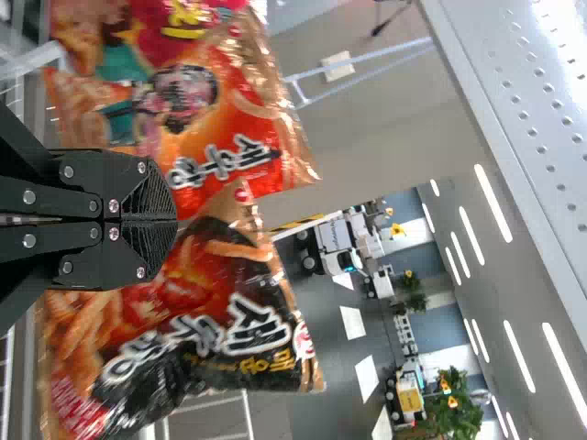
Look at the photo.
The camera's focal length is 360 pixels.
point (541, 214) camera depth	10.2 in.
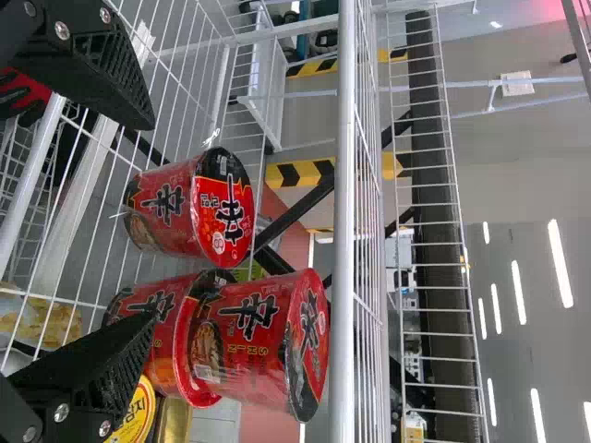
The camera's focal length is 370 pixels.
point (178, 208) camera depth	14.4 in.
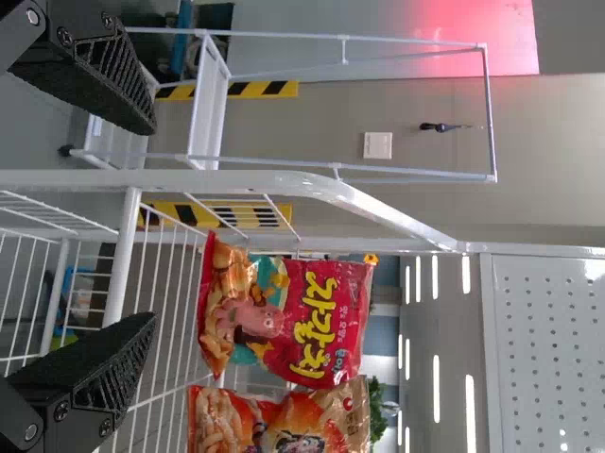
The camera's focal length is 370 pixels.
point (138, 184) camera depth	11.4 in.
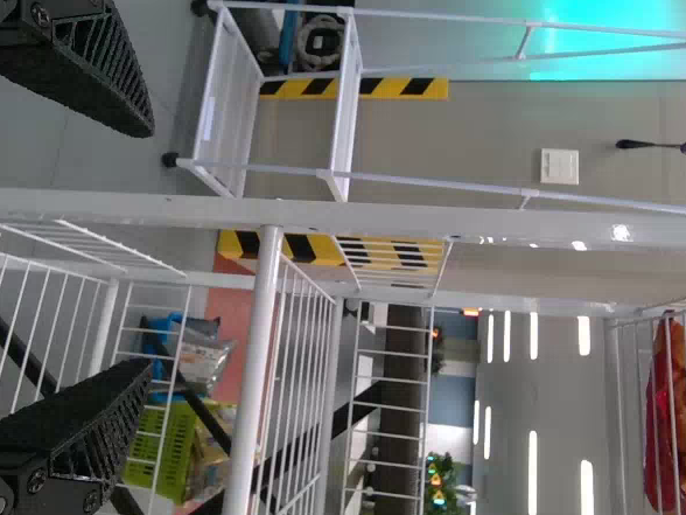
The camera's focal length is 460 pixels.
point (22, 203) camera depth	11.1 in.
